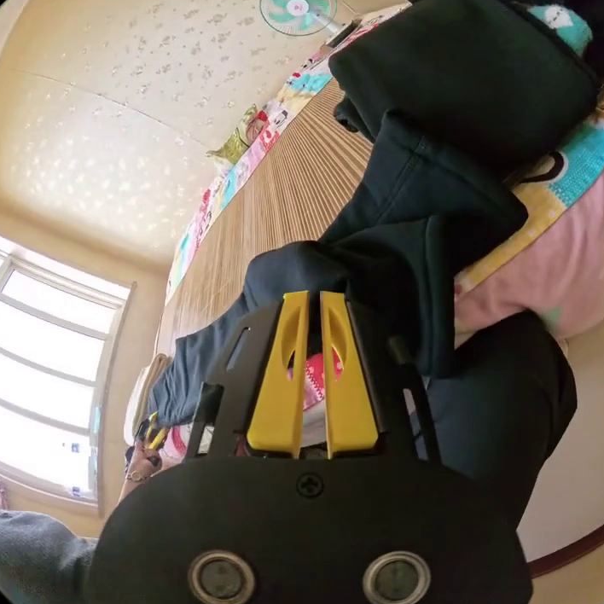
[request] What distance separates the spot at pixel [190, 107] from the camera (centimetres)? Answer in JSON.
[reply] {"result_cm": 133.9}
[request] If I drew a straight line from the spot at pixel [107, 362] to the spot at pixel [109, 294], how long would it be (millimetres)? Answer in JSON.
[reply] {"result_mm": 859}
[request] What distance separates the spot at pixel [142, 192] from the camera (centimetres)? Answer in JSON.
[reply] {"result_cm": 181.8}
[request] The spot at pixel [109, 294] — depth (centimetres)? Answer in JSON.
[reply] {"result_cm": 219.6}
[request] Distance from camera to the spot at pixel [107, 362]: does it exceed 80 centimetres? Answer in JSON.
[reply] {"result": true}
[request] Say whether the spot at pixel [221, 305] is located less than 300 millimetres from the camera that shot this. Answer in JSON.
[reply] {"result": false}
